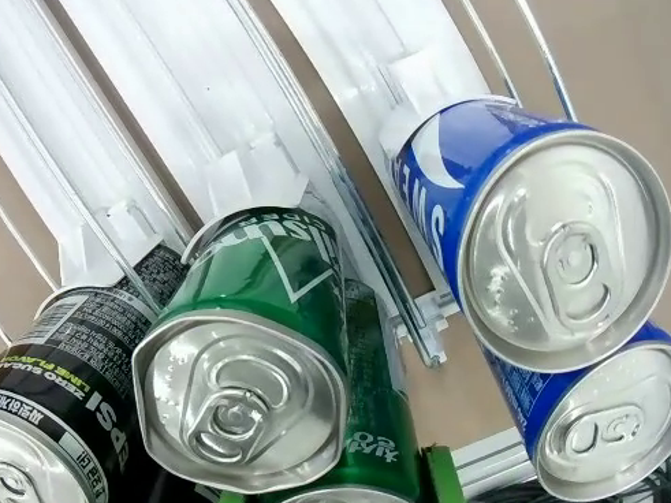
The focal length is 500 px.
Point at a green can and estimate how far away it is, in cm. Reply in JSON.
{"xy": [241, 362], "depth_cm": 10.4}
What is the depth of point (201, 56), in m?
0.193
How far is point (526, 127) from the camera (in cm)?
8.1
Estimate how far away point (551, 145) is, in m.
0.077
